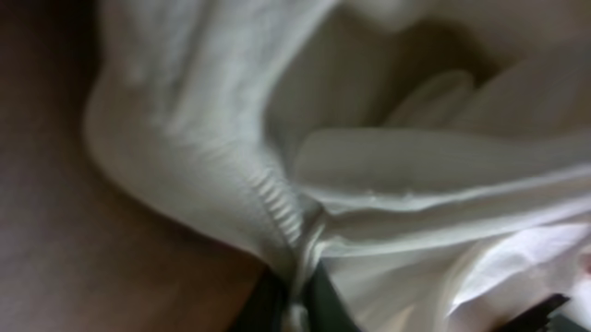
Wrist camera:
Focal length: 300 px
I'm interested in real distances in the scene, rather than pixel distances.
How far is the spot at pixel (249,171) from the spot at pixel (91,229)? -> Approximately 4 centimetres.
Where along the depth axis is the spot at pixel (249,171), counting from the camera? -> Approximately 9 centimetres.
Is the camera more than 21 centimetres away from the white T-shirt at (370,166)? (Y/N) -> N.
